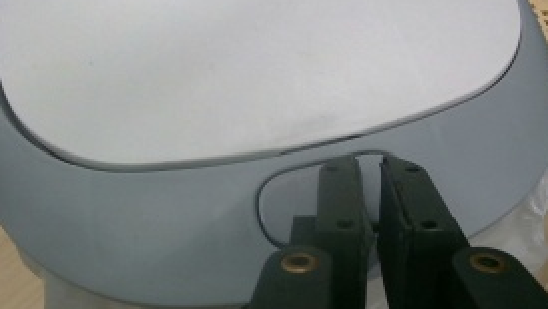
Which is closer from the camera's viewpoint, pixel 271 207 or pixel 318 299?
pixel 318 299

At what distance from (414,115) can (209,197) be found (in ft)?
0.204

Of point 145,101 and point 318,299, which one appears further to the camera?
point 145,101

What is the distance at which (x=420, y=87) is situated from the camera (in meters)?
0.128

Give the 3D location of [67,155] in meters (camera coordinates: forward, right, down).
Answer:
(0.120, -0.053, 0.000)

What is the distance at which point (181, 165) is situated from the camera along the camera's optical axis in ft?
0.385

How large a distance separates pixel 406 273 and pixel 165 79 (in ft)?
0.236

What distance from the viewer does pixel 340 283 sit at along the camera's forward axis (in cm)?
7.7

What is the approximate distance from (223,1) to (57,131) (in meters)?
0.057

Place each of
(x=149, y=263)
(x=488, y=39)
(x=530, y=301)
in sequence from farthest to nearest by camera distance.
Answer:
(x=488, y=39) > (x=149, y=263) > (x=530, y=301)

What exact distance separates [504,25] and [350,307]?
0.372 ft

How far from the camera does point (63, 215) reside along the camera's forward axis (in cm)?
11.7

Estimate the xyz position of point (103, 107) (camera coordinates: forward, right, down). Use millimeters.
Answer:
(105, -38, -11)

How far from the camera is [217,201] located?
114 mm

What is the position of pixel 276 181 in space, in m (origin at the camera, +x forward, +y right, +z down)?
(0.115, 0.001, 0.007)

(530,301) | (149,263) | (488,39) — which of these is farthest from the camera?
(488,39)

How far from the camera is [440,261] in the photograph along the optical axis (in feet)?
0.240

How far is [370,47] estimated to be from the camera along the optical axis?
0.134 m

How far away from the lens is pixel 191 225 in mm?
113

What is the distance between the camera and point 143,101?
11.4 centimetres

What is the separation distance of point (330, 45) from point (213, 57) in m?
0.040

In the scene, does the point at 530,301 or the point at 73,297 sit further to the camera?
the point at 73,297

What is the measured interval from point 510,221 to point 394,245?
0.232 feet
